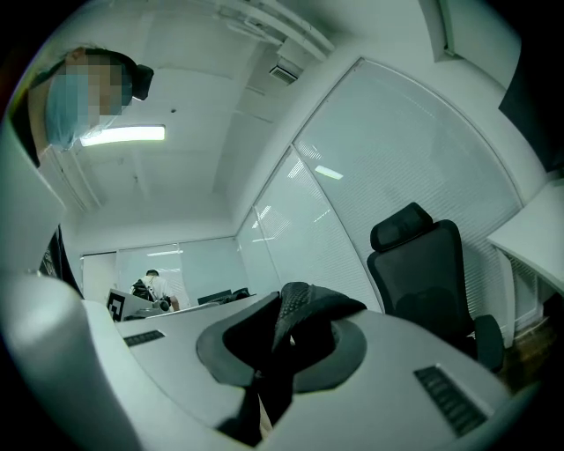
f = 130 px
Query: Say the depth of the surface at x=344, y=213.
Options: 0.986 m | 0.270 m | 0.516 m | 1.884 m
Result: 0.986 m
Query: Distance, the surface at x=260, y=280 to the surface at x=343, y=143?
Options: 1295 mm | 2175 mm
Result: 2175 mm
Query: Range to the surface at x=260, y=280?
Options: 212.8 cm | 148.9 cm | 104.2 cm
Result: 212.8 cm
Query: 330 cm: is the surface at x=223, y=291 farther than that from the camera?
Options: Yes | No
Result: No
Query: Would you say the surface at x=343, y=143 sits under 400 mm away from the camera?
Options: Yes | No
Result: No
